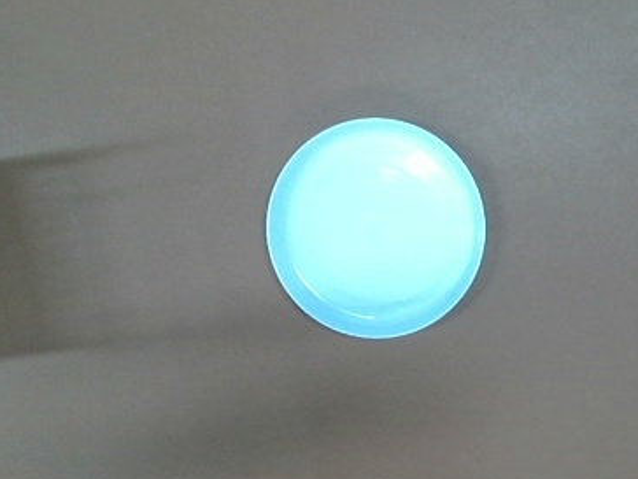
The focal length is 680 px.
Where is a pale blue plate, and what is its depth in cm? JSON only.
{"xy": [375, 228], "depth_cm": 58.8}
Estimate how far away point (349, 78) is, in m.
0.57
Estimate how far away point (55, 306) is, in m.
0.60
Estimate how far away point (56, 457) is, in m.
0.63
